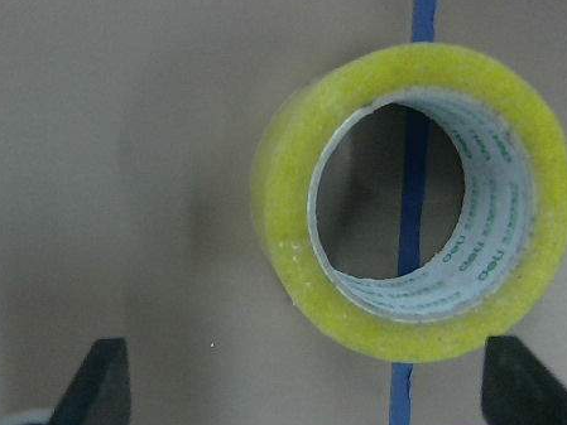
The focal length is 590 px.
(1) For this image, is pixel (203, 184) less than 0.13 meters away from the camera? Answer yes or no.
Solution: no
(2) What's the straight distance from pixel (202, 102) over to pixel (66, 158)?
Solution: ~0.059 meters
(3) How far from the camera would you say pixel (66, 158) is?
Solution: ~0.234 meters
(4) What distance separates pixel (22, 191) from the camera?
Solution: ~0.233 meters
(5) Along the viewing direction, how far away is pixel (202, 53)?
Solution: ~0.236 meters
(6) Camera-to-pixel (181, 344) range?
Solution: ~0.251 meters
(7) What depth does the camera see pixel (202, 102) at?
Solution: ~0.239 meters
